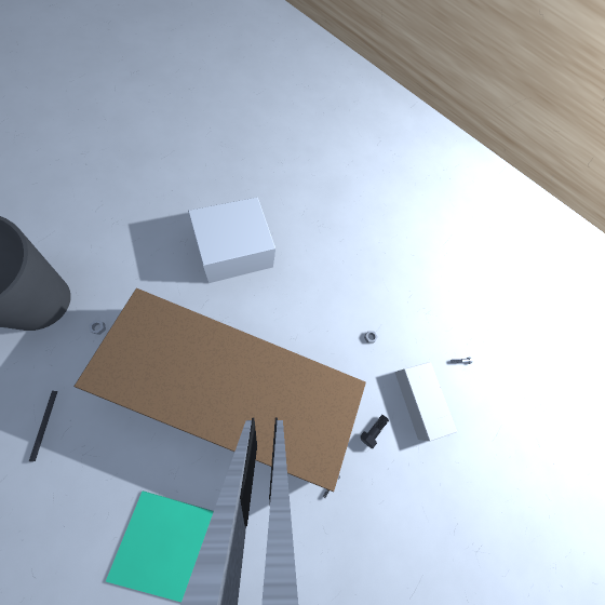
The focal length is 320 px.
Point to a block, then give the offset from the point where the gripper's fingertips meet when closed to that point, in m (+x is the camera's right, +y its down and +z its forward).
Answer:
[426,402], offset (0.144, 0.055, 0.213)

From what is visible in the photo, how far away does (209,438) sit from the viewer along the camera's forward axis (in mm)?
260

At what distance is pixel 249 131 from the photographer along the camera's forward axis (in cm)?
45.2

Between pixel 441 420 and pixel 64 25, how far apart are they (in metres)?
0.736

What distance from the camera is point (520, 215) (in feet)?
1.558

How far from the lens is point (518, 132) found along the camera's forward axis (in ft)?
1.540

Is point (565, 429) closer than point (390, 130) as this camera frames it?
Yes

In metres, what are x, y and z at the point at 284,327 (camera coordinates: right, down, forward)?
(-0.020, 0.029, 0.366)

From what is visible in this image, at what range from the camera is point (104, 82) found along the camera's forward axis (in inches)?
17.44

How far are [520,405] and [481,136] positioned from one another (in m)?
0.408

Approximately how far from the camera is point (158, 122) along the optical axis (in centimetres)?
43.4

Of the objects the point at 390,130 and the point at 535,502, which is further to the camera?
the point at 390,130

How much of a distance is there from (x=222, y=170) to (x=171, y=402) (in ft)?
0.998

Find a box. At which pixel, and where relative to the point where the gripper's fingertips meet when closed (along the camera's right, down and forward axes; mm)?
[232, 239], offset (-60, -117, 216)

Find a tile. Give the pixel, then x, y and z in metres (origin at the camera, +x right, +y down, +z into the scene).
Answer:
(160,547), at (-0.126, 0.216, 0.281)

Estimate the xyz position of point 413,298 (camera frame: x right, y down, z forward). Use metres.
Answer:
(0.140, -0.005, 0.403)

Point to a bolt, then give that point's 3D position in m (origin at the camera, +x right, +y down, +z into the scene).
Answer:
(374, 432), at (0.074, 0.135, 0.330)

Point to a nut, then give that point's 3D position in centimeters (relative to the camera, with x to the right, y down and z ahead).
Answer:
(367, 339), at (7.6, 4.3, 36.8)

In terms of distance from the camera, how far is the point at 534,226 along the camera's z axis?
47.2 centimetres

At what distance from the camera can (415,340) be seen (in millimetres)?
384

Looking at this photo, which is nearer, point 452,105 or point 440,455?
point 440,455

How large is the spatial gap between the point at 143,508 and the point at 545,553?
40.2 centimetres
